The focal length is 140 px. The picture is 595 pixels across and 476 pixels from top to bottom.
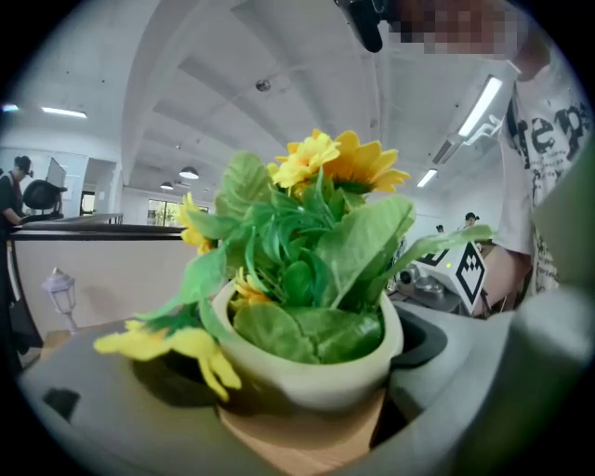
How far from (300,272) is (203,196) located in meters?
5.917

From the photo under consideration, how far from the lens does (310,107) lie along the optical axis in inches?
78.57

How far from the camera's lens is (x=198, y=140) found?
264.4 centimetres

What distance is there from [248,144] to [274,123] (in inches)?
40.28

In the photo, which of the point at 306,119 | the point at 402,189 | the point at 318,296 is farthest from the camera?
the point at 402,189

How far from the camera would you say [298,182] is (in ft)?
0.292

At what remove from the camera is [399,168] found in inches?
142.11

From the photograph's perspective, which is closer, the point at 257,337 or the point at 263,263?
the point at 257,337

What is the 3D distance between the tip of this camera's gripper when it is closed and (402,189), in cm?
591.2

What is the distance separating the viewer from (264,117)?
90.04 inches

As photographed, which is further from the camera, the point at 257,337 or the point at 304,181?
the point at 304,181

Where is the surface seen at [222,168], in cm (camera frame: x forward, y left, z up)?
(408.3, 251.1, 228.8)

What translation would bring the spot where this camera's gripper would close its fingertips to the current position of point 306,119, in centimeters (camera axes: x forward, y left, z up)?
(222.9, -16.7, 243.9)

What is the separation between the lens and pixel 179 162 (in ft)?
10.625

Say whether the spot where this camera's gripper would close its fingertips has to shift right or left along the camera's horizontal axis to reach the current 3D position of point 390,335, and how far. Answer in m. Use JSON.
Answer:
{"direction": "right", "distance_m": 0.039}

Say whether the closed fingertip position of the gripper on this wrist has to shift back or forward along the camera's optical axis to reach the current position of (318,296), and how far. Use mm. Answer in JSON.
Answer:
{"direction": "back", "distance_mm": 36}

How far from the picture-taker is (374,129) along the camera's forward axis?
90.64 inches

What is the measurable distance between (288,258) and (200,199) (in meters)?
5.963

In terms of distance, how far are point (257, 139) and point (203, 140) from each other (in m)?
1.410

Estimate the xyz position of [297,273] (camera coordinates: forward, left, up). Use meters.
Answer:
(0.074, 0.000, -0.020)

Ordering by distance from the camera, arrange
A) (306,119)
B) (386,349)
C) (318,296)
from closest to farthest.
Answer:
(386,349) → (318,296) → (306,119)

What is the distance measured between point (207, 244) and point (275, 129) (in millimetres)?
3573

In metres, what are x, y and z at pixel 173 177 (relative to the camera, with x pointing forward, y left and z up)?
(3.777, 4.430, 2.137)

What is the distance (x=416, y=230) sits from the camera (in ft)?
12.938

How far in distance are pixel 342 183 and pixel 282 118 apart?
327.7cm

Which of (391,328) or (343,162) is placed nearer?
(391,328)

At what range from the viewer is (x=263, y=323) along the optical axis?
0.062m
